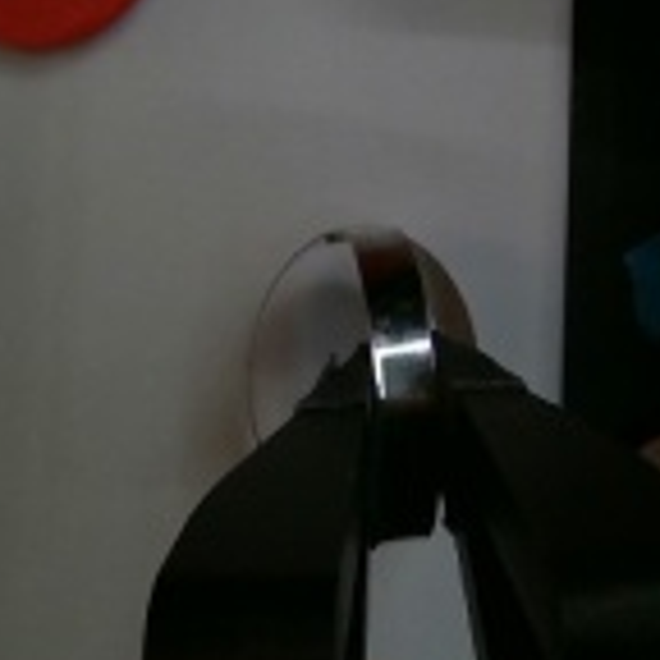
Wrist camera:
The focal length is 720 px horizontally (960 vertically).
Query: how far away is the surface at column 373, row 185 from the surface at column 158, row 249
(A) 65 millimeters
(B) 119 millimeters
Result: A
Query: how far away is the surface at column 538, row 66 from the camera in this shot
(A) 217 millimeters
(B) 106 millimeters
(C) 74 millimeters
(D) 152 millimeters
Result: A
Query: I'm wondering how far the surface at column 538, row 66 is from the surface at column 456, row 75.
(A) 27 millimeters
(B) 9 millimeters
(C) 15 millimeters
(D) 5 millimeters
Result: A
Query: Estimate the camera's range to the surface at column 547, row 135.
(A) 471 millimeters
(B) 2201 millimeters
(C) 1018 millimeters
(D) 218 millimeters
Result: D
